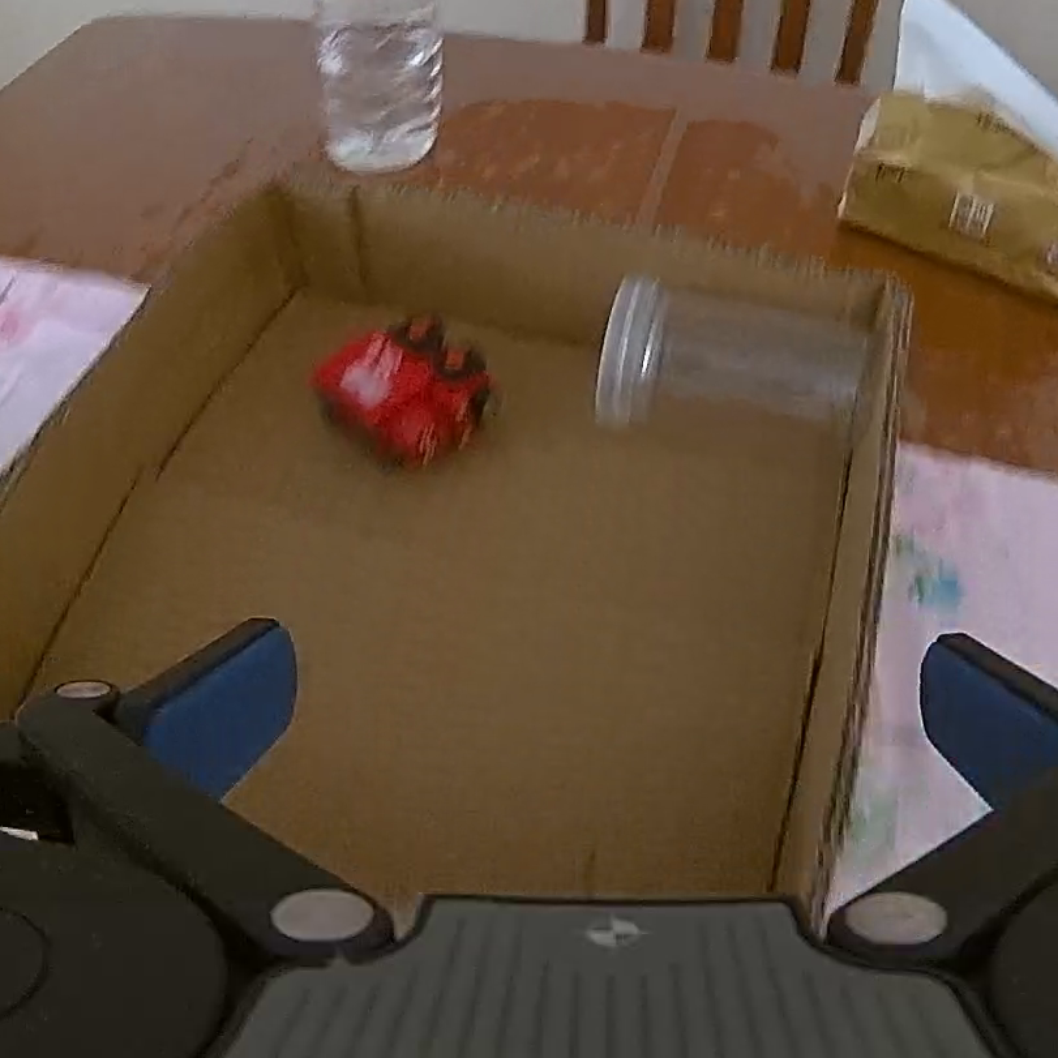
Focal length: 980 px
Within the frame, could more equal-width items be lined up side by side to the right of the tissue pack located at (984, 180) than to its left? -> No.
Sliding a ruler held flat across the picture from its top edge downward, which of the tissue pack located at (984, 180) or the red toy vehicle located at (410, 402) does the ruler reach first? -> The tissue pack.
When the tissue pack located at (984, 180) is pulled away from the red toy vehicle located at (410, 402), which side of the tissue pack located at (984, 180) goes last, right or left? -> Left.
